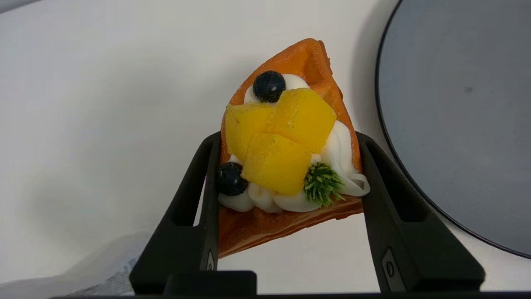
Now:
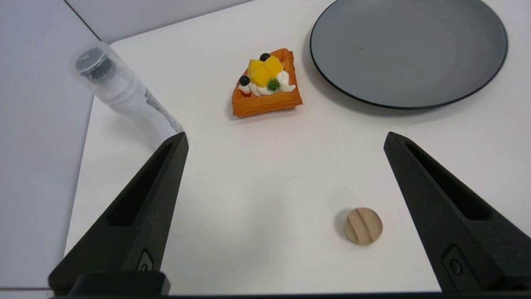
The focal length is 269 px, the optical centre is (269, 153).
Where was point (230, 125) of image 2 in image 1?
hidden
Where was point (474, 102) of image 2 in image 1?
out of view
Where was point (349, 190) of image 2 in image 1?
out of view
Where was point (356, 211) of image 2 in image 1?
out of view
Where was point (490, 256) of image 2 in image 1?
on the gripper
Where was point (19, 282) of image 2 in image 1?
out of view
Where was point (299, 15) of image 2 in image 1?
out of view
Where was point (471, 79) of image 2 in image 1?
out of view
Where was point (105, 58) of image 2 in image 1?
out of view
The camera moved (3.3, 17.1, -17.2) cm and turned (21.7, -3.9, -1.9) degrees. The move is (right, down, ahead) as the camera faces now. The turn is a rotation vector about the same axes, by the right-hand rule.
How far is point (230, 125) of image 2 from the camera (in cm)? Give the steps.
In image 1: hidden, so can't triangulate
Depth by eye ≈ 34.7 cm
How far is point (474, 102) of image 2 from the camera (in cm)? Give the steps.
In image 1: out of view, so can't triangulate
Depth by eye ≈ 30.1 cm
